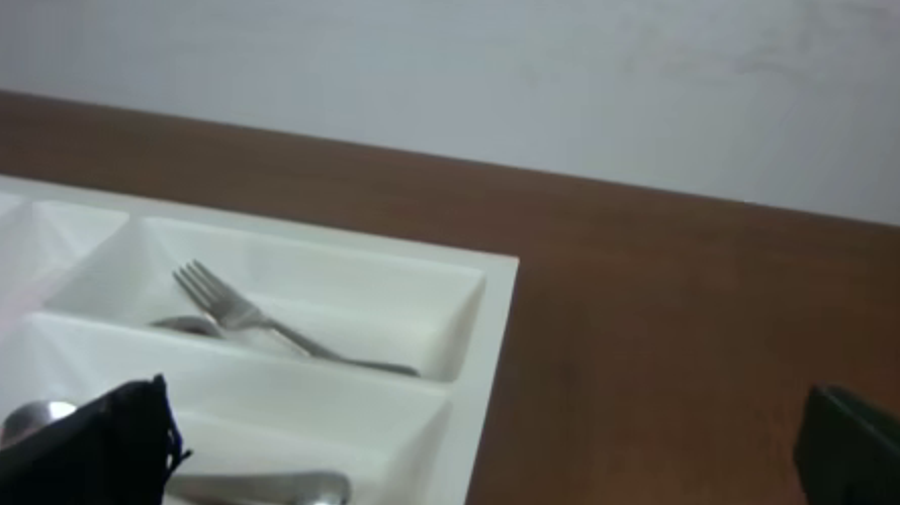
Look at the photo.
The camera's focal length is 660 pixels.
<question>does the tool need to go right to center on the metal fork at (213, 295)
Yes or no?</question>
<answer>no</answer>
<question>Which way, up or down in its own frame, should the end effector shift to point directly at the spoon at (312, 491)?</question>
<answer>down</answer>
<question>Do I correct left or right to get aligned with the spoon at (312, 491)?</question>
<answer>left</answer>
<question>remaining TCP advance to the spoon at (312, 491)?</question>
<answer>0.157 m</answer>
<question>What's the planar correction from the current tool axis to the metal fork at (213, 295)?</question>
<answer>left 0.187 m, down 0.193 m</answer>
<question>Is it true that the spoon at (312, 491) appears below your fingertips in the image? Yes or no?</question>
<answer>yes</answer>
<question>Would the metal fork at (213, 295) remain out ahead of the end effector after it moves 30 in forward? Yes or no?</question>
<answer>no</answer>
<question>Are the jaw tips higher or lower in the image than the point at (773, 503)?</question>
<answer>higher</answer>
